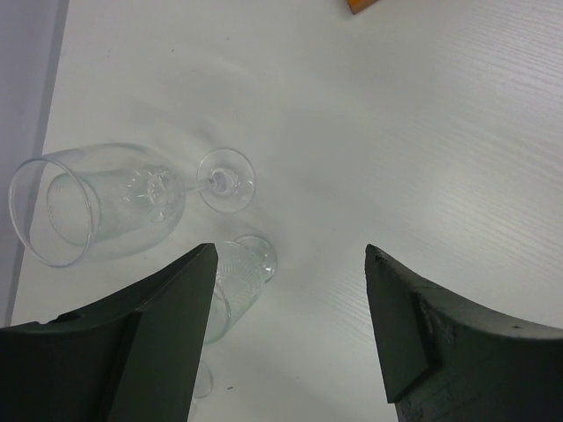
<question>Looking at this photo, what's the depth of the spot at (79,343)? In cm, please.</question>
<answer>5.7</answer>
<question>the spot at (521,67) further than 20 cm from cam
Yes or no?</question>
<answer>Yes.</answer>
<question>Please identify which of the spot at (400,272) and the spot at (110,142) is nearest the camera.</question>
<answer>spot at (400,272)</answer>
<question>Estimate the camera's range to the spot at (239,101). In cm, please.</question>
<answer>34.5</answer>
